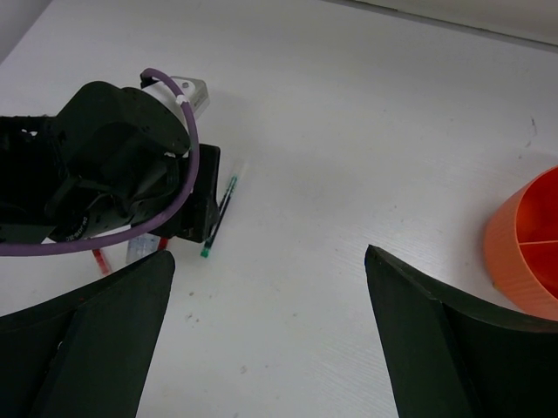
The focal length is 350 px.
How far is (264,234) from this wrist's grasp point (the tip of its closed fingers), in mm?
284

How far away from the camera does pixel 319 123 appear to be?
473mm

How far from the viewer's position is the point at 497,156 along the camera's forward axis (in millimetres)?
423

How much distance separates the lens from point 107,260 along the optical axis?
1.478ft

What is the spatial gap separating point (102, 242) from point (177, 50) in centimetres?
43.2

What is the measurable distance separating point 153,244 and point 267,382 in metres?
0.216

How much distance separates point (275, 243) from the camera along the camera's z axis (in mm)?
427

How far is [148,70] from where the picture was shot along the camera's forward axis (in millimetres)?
308

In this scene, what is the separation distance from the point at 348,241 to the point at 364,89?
0.221 metres

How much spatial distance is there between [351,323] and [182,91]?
298mm

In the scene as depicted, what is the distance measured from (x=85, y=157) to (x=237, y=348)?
27.4 centimetres

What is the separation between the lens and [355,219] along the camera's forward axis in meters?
0.422

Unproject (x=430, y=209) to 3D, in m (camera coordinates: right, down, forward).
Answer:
(0.180, -0.002, 0.413)

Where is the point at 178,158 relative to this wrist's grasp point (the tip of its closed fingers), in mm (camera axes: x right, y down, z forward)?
(-64, -56, 85)

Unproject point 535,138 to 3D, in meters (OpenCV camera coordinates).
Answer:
(0.317, -0.091, 0.423)

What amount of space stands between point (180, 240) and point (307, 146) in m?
0.209

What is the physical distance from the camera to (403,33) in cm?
50.2

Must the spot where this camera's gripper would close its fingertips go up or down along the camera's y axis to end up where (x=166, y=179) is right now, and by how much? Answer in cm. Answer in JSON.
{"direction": "up", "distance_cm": 4.2}

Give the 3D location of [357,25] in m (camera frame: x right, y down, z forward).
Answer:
(0.116, -0.283, 0.519)

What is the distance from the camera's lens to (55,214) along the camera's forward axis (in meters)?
0.214

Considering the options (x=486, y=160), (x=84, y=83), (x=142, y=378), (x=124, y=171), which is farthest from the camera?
(x=84, y=83)

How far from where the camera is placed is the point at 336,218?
42.6cm

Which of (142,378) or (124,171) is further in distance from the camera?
(124,171)

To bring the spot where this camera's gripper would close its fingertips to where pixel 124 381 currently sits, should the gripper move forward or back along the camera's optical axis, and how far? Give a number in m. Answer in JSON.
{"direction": "back", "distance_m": 0.047}

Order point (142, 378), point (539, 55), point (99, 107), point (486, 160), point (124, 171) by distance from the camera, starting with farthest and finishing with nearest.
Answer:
1. point (539, 55)
2. point (486, 160)
3. point (124, 171)
4. point (99, 107)
5. point (142, 378)

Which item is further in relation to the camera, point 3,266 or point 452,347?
point 3,266
